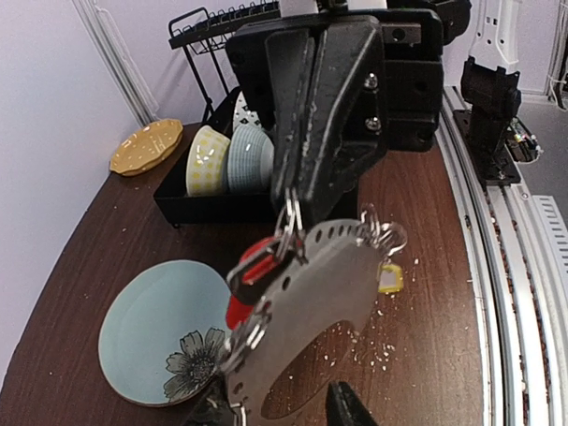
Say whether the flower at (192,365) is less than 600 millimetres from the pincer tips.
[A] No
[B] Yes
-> B
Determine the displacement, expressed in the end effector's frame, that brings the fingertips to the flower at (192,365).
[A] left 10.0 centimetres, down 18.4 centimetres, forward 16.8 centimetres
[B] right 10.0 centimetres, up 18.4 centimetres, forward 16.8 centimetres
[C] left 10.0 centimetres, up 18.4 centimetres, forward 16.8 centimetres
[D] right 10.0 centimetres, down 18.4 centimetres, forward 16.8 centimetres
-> A
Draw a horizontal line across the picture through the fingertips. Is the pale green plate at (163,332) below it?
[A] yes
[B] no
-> B
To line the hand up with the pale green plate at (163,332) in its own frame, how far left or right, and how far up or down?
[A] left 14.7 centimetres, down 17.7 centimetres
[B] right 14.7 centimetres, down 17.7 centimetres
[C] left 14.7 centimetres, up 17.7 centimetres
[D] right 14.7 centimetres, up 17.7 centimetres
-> A
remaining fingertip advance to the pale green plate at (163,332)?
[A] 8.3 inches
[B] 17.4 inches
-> A
